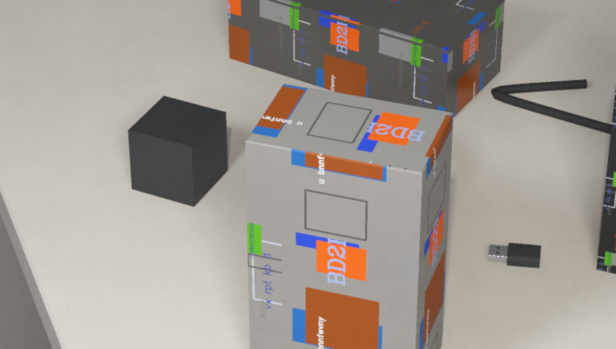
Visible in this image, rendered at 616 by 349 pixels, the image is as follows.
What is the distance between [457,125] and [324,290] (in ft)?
1.030

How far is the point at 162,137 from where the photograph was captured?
1244mm

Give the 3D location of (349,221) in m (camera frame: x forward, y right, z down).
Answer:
(1.030, 0.023, 0.025)

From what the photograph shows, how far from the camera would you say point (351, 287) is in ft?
3.461

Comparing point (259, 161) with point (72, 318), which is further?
point (72, 318)

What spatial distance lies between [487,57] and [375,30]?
3.66 inches

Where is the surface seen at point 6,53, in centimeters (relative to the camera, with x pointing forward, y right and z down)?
(142.7, -22.7, -9.1)

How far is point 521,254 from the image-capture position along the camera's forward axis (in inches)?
47.34

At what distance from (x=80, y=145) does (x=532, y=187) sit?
315 millimetres

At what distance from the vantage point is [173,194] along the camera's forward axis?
4.144ft

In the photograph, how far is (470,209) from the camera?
1.258m

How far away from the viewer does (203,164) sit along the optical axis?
1258 mm

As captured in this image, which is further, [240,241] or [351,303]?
[240,241]

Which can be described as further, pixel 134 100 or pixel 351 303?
pixel 134 100

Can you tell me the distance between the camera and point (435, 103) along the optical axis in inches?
52.59

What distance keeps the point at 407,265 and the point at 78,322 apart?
23.6 cm

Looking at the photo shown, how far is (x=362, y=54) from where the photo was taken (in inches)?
53.13
